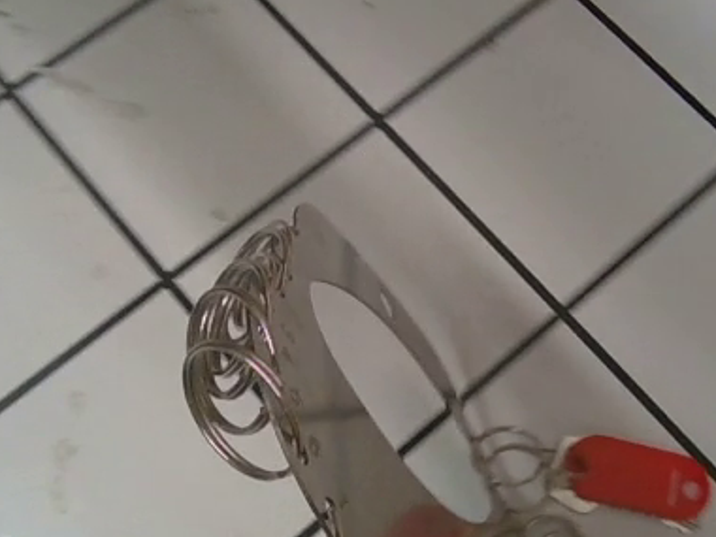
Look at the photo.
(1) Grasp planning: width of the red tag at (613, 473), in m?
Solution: 0.022 metres
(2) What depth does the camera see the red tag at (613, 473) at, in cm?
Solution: 24.5 centimetres
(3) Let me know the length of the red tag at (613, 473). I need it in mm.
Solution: 47 millimetres
